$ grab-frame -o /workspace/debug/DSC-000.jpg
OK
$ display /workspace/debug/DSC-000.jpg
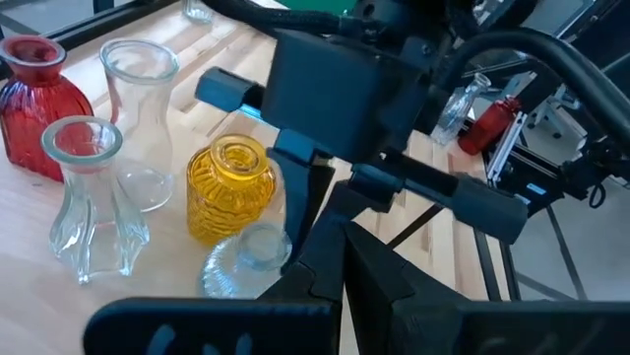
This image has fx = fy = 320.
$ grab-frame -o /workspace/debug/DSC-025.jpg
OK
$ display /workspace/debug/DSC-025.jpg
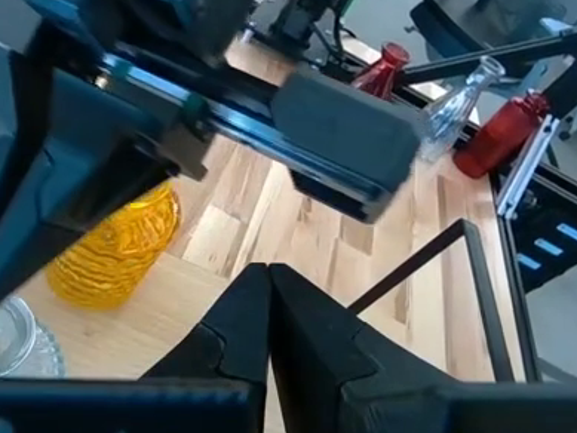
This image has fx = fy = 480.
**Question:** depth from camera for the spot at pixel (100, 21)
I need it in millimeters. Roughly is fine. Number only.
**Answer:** 115

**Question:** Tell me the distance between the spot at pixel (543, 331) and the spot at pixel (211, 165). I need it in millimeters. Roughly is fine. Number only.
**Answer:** 2004

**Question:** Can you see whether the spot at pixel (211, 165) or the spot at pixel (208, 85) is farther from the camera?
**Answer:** spot at pixel (211, 165)

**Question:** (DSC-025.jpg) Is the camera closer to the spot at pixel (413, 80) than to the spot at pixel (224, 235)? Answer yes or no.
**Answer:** no

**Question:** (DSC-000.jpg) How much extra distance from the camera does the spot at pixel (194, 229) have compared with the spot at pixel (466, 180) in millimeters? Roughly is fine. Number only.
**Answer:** 140

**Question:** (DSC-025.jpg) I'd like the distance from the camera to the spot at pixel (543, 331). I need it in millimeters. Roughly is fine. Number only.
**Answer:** 2084

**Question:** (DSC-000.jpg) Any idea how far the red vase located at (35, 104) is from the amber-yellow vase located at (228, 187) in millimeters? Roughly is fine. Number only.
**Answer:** 159

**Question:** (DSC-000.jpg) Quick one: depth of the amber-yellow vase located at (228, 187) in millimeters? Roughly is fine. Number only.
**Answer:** 241

